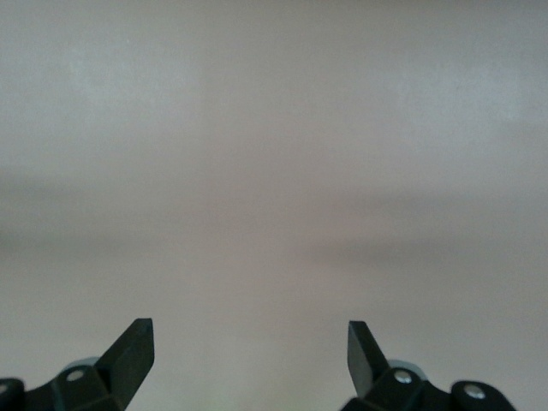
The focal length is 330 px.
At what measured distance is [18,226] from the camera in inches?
21.03

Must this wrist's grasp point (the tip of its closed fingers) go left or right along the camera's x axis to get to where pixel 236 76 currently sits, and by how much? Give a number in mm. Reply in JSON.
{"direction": "left", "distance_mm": 48}

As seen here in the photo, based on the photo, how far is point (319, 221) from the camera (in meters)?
0.548

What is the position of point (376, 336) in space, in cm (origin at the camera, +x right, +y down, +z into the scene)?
(18.2, 23.7, 60.0)

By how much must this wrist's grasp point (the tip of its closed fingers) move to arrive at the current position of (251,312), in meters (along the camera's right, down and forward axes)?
(-0.033, 0.125, 0.417)

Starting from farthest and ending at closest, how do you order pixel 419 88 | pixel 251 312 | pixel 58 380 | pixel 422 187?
pixel 251 312
pixel 422 187
pixel 419 88
pixel 58 380

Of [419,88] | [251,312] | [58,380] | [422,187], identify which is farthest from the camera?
[251,312]

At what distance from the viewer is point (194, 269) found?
1.839 feet

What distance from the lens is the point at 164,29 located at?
0.475 metres

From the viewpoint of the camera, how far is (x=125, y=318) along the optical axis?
577 millimetres

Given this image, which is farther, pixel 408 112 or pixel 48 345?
pixel 48 345

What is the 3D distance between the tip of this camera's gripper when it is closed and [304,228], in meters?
0.391

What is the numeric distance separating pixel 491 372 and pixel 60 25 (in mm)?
932

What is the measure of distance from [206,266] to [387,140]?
360mm

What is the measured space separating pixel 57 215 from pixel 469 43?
2.278 feet

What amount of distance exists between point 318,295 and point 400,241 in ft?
0.549

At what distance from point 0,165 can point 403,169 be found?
636mm

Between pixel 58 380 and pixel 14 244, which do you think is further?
pixel 14 244

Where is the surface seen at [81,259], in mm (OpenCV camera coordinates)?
(-325, 89, 550)

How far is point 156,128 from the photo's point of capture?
0.507 meters

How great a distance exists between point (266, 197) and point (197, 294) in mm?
208

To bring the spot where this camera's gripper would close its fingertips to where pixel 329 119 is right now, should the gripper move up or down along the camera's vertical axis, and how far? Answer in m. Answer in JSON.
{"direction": "up", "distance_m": 0.195}

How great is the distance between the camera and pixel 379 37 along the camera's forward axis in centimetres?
48.5

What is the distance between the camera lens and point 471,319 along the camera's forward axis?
598 mm

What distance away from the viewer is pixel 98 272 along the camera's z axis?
1.826 feet

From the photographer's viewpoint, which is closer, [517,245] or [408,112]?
[408,112]

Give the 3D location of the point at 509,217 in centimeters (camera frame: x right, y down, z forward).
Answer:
(39.6, 1.7, 55.6)
